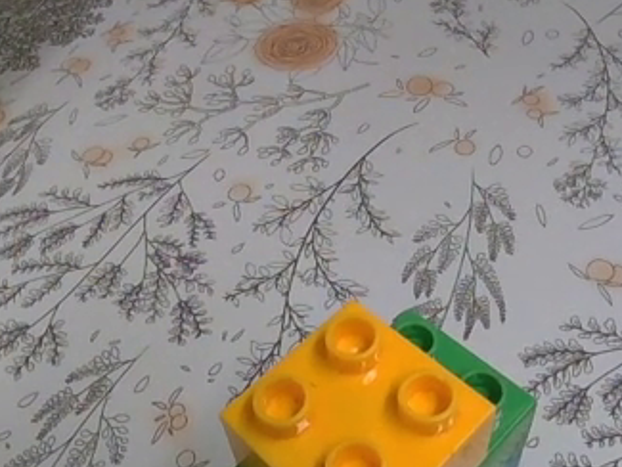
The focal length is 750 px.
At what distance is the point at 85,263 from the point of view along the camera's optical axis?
0.890 ft

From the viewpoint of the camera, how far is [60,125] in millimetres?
326

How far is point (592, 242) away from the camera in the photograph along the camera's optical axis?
0.258 metres

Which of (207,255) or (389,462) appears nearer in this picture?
(389,462)

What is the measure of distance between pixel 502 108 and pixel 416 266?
9.1cm

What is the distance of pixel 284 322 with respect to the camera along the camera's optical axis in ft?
0.809

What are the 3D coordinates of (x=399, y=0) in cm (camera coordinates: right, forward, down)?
(4.3, 36.7, -11.4)

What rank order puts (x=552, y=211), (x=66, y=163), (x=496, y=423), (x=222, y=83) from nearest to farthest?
1. (x=496, y=423)
2. (x=552, y=211)
3. (x=66, y=163)
4. (x=222, y=83)

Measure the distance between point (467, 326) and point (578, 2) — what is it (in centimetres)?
19.4

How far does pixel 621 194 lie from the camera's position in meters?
0.271

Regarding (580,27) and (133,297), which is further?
(580,27)

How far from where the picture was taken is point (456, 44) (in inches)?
13.33

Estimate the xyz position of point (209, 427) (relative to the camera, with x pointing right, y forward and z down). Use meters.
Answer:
(-0.031, 0.224, 0.059)

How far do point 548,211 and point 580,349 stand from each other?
58mm

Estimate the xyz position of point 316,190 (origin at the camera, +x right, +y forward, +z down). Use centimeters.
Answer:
(0.2, 28.6, -1.6)

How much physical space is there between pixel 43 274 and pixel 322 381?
181 millimetres

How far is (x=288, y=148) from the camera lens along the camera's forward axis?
303 millimetres

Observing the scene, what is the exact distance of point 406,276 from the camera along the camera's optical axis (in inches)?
10.02

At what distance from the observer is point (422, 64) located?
332 millimetres

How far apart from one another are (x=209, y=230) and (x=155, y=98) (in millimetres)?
87

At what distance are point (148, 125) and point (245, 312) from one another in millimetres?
112

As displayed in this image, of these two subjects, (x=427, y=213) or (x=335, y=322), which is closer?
(x=335, y=322)

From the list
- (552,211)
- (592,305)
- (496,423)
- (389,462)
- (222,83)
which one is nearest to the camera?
(389,462)
